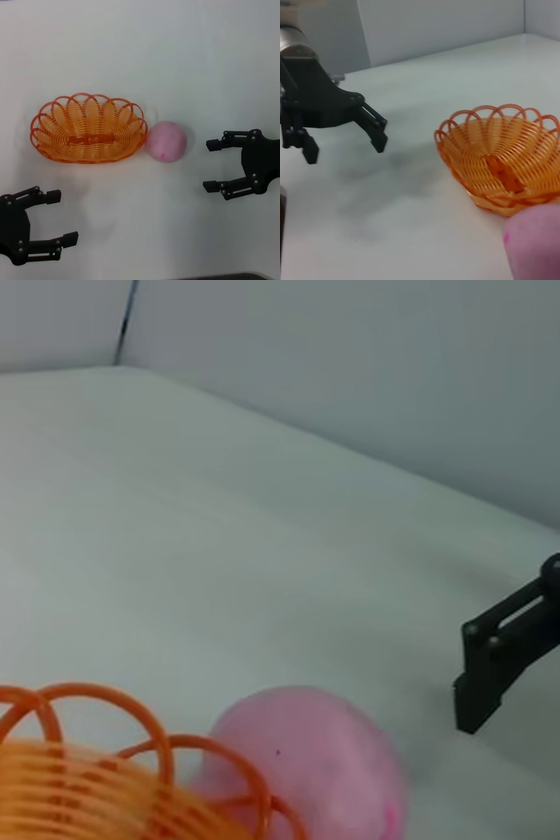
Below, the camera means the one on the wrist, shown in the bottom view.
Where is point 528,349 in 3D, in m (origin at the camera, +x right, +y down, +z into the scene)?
(0.154, -0.130, 0.771)

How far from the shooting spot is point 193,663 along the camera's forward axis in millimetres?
447

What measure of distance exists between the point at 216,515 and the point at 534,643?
0.914 ft

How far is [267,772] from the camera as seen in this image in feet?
1.01

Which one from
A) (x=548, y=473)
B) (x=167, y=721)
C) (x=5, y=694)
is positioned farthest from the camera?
(x=548, y=473)

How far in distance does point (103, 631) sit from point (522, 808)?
0.16 metres

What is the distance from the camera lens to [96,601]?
0.48m

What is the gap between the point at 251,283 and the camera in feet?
2.68

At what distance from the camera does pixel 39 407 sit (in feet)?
2.32

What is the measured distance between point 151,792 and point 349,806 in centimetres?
4.9

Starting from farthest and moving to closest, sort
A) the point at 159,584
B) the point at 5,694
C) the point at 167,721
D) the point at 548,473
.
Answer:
the point at 548,473 > the point at 159,584 > the point at 167,721 > the point at 5,694

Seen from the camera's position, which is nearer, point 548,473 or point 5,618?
point 5,618

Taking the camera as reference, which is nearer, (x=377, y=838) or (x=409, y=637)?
(x=377, y=838)

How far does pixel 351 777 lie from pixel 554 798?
139 millimetres

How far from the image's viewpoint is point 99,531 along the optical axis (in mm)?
546

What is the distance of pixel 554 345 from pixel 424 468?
114 mm

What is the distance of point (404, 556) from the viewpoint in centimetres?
64.0

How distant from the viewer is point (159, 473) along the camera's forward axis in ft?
2.13

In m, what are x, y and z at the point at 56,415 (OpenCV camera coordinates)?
(-0.122, -0.079, 0.700)

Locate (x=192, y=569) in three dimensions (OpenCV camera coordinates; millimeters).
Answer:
(-37, 4, 535)

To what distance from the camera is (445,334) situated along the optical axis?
785 millimetres

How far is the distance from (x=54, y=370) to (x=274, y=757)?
1.724ft
